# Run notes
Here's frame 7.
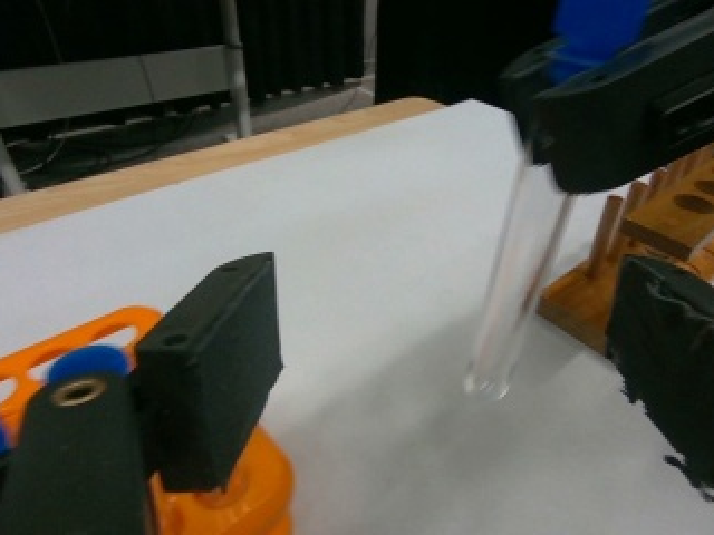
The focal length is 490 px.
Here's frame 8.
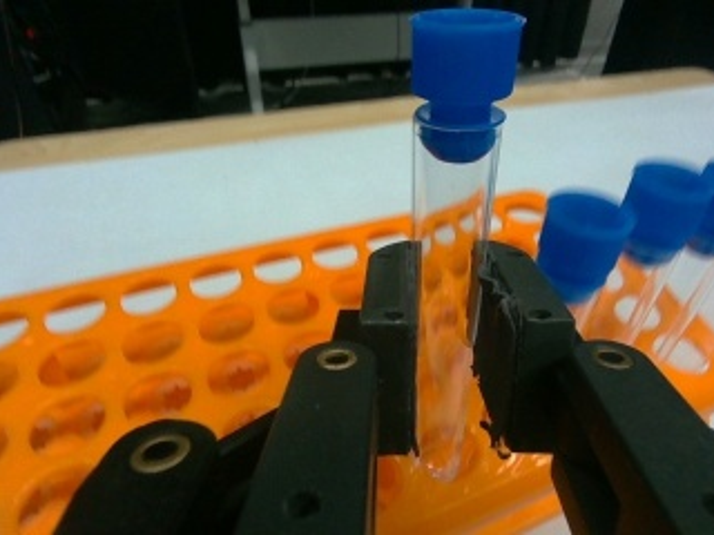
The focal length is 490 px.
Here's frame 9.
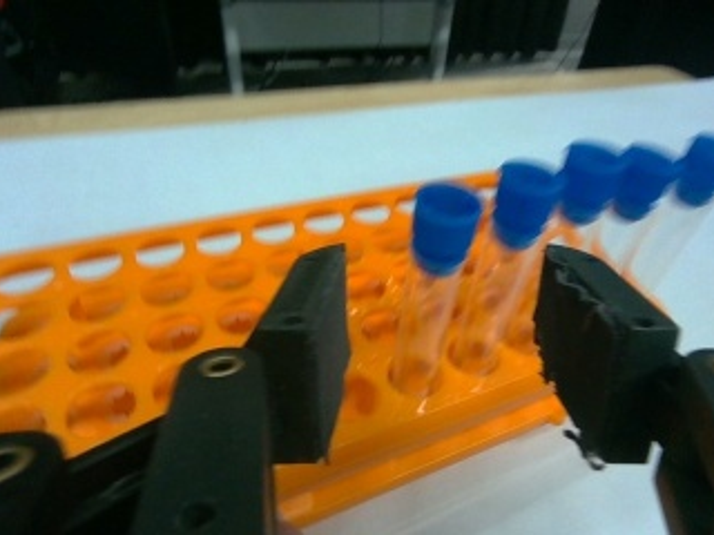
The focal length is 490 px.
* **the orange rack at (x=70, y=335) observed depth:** 0.166 meters
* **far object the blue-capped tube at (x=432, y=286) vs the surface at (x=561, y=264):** the blue-capped tube at (x=432, y=286)
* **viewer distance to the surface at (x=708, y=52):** 1.057 meters
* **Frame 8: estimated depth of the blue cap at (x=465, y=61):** 0.060 meters
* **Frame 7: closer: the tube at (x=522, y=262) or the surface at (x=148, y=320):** the tube at (x=522, y=262)
